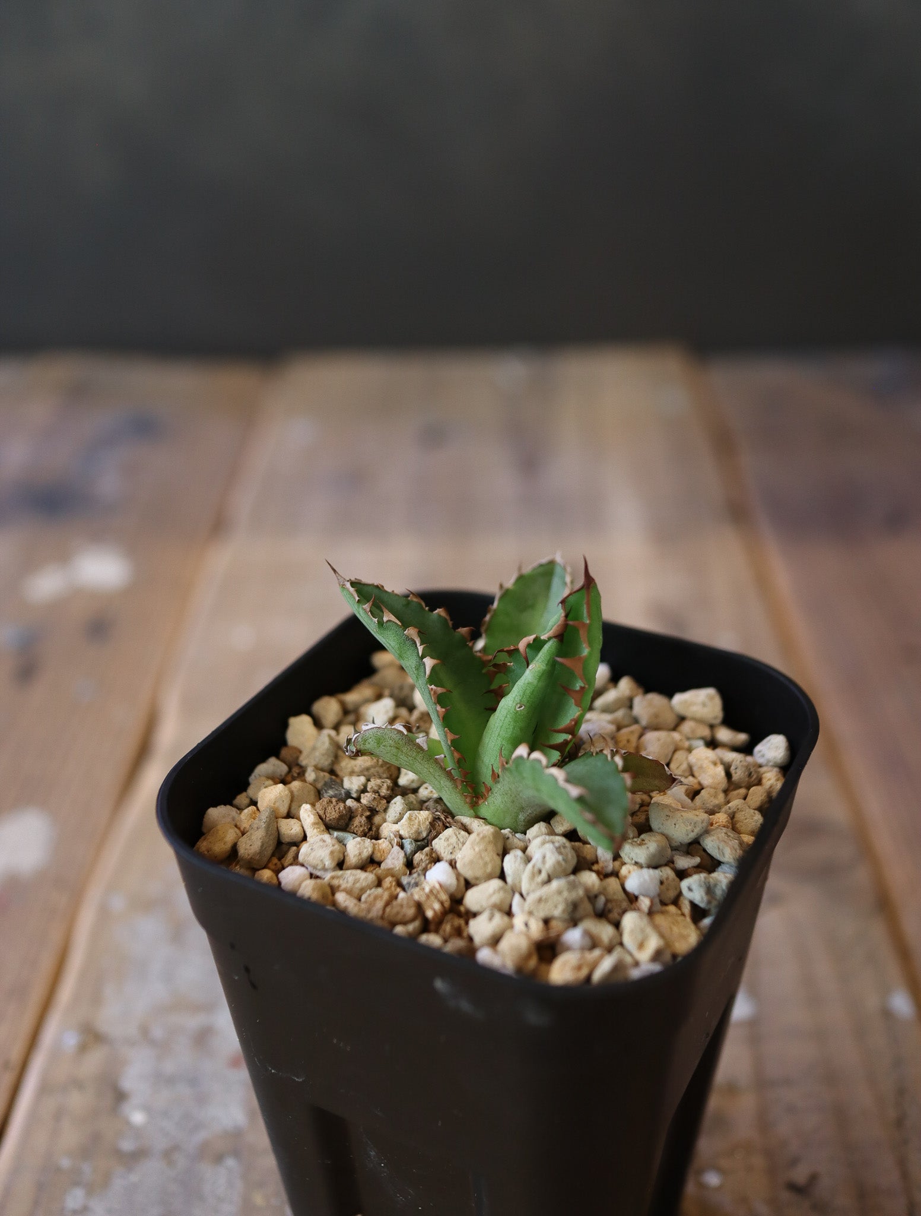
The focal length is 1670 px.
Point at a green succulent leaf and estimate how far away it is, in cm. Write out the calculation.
Location: (430, 665)
Edge pixels: (333, 570), (479, 743)
Size in pixels = sqrt((479 - 333)^2 + (743 - 570)^2) = 226 px
Real size: about 3.3 cm
Depth = focal length * real size / size in pixels = 1670 * 3.3 / 226 = 24.4 cm
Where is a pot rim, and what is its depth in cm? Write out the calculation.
Location: (468, 962)
Edge pixels: (176, 850), (779, 830)
Size in pixels = sqrt((779 - 176)^2 + (850 - 830)^2) = 603 px
Real size: about 7.7 cm
Depth = focal length * real size / size in pixels = 1670 * 7.7 / 603 = 21.3 cm
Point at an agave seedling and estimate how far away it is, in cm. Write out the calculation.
Location: (507, 704)
Edge pixels: (337, 573), (623, 828)
Size in pixels = sqrt((623 - 337)^2 + (828 - 573)^2) = 383 px
Real size: about 5.5 cm
Depth = focal length * real size / size in pixels = 1670 * 5.5 / 383 = 24.0 cm
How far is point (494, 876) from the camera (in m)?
0.236
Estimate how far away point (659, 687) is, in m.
0.273
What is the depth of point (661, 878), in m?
0.233
